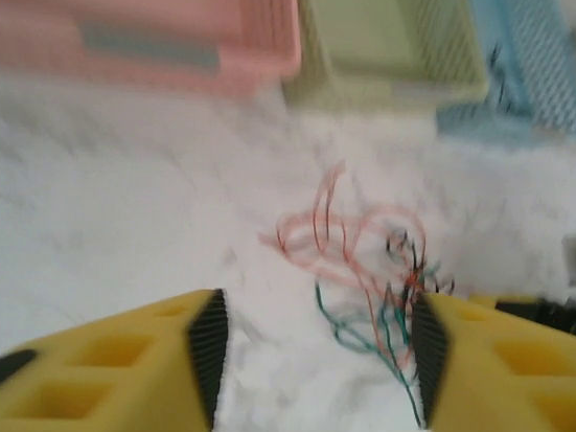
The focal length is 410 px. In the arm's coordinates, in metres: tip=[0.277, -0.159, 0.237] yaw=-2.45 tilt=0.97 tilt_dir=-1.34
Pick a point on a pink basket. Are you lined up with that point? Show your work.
Pink basket: pixel (187, 14)
Spot straight below the gripper: (141, 315)
Error right in the picture ≈ 0.001 m
Error up in the picture ≈ 0.249 m
Picture right, in the arm's axes = (cos(yaw), sin(yaw)) = (cos(-2.45), sin(-2.45)) = (-0.770, -0.638)
Picture up, in the arm's axes = (-sin(yaw), cos(yaw)) = (0.638, -0.770)
Move = error right · picture right + error up · picture up = 0.001 · (-0.770, -0.638) + 0.249 · (0.638, -0.770) = (0.158, -0.192) m
Goal = tip + move = (0.277, -0.159) + (0.158, -0.192) = (0.435, -0.351) m
Length of the move = √(0.158² + (-0.192)²) = 0.249 m
Lined up (within 0.02 m)? 0.249 ≥ 0.02, so no
